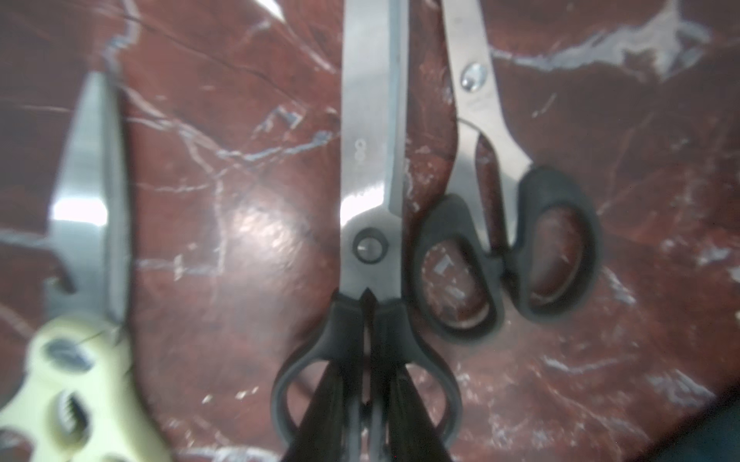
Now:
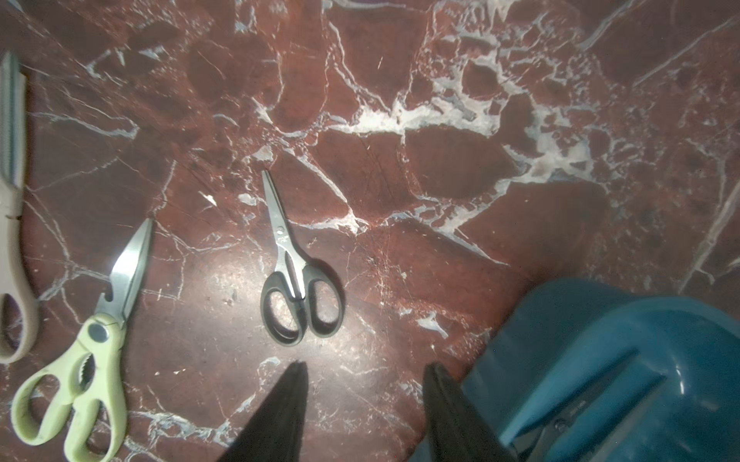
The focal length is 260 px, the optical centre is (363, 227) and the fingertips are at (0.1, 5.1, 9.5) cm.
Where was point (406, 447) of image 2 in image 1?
[627, 457]
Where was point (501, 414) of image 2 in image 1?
out of view
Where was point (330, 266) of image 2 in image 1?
[569, 170]
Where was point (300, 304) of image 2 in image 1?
[505, 262]
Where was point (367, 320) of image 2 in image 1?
[625, 278]
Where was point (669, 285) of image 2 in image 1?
out of view
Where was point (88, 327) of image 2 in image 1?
[45, 349]
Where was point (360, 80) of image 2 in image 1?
out of view
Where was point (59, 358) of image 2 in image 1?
[16, 401]
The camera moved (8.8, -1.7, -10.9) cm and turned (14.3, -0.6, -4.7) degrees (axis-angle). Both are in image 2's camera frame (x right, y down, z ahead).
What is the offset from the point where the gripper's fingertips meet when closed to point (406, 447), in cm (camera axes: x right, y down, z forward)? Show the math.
Same point in image 1: (627, 457)
Lens distortion: small
Corrected for the turn = (627, 457) rotated by (-14.3, 0.6, 4.7) degrees = (697, 648)
Parallax in x = 697 − 406 = 291 px
Pixels from centre = 697 − 363 = 334 px
Depth = (focal length × move right − pixels from centre × move ahead) ÷ parallax = (260 × 8.8 − 334 × (-10.9)) ÷ 291 = (2288 − (-3640.6)) ÷ 291 = 5928.6 ÷ 291 = 20.4 cm
Right of the camera ≈ 3.4 cm
Down from the camera ≈ 16.1 cm
From the fingertips = (right, down, depth) − fingertips = (3.4, 16.1, 20.4) − (0.1, 5.1, 9.5) = (3.3, 11.0, 10.9) cm
Would closing now pinch that exact spot? no
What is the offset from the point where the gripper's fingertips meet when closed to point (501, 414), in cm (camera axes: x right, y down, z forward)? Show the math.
Same point in image 1: out of view, so can't triangulate
Estimated depth ≈ 13.8 cm
Right of the camera ≈ 7.3 cm
Down from the camera ≈ 9.3 cm
From the fingertips = (right, down, depth) − fingertips = (7.3, 9.3, 13.8) − (0.1, 5.1, 9.5) = (7.2, 4.2, 4.3) cm
Would closing now pinch that exact spot? no
